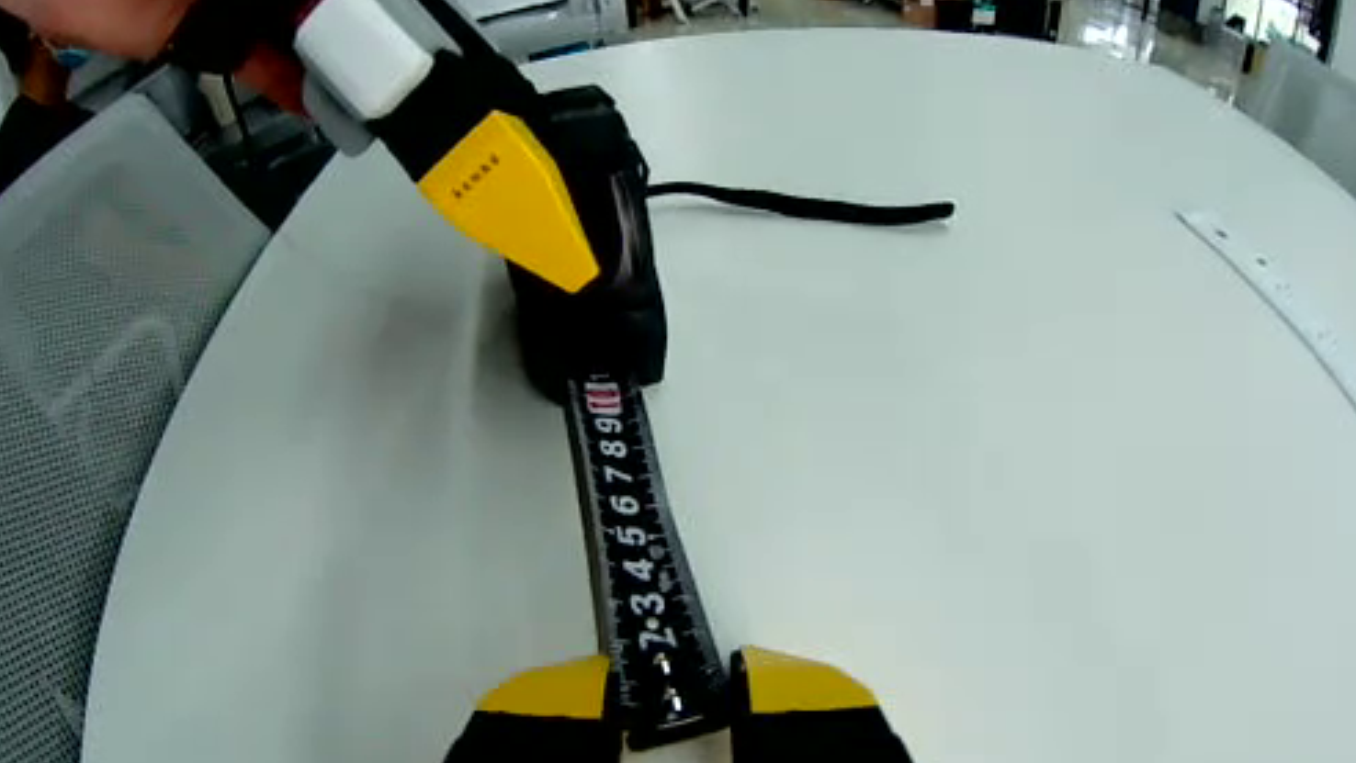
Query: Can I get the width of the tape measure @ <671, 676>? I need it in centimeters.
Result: My estimate is 2.1 centimetres.
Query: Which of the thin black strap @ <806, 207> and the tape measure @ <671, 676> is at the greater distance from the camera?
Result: I'd go with the thin black strap.
